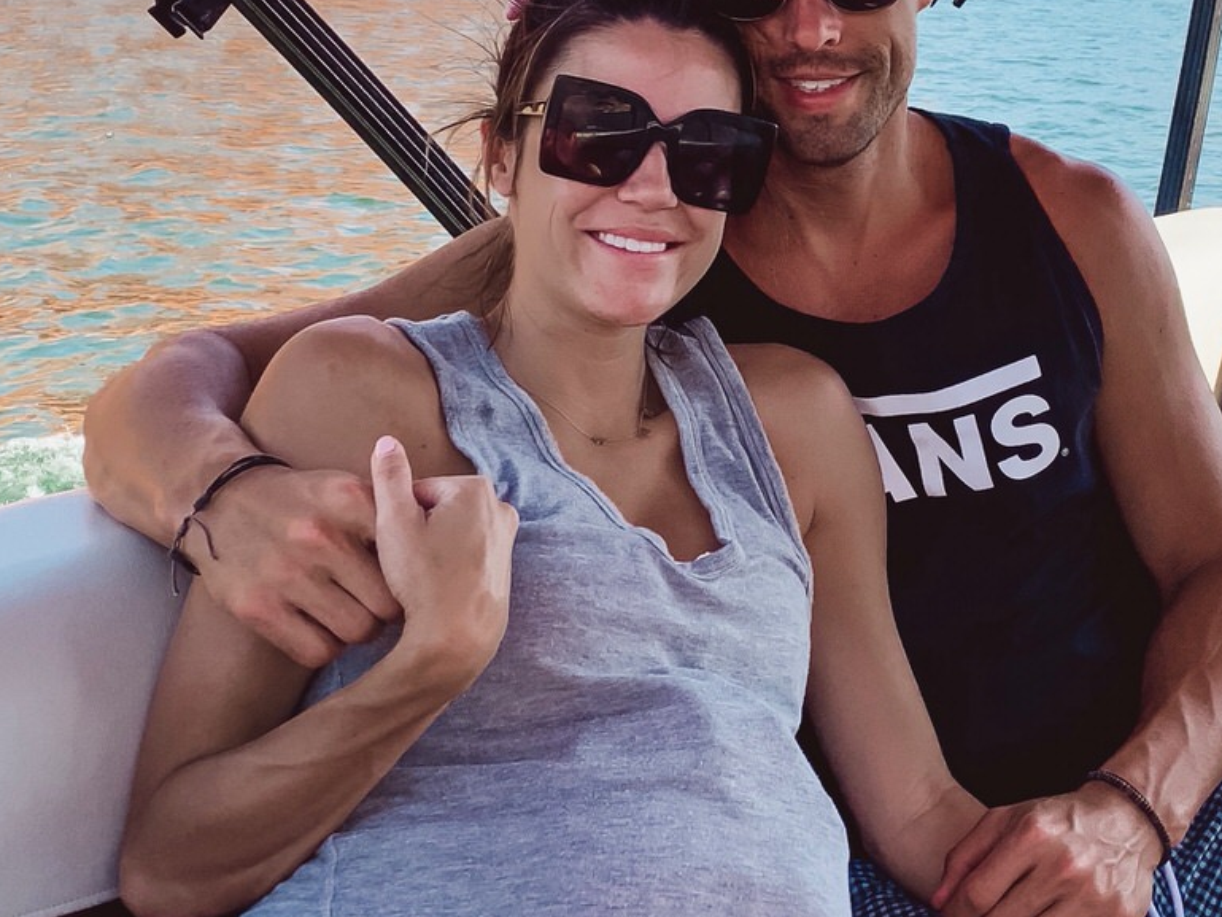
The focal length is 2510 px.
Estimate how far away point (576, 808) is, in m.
1.347
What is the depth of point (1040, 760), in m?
1.673
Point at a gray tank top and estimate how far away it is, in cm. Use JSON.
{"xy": [601, 803], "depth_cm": 135.1}
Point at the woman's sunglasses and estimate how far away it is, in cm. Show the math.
Location: (630, 132)
Edge pixels: (523, 112), (766, 169)
Apparent size = √((766 - 523)² + (169 - 112)²) = 250 px
True size ≈ 14.8 cm
Distance = focal length × true size / apparent size = 2510 × 14.8 / 250 = 148.6 cm
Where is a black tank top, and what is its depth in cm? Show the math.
Location: (990, 483)
Edge pixels: (930, 121), (1055, 789)
Apparent size = √((1055 - 930)² + (789 - 121)²) = 680 px
True size ≈ 46.2 cm
Distance = focal length × true size / apparent size = 2510 × 46.2 / 680 = 170.5 cm
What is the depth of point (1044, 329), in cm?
175.0
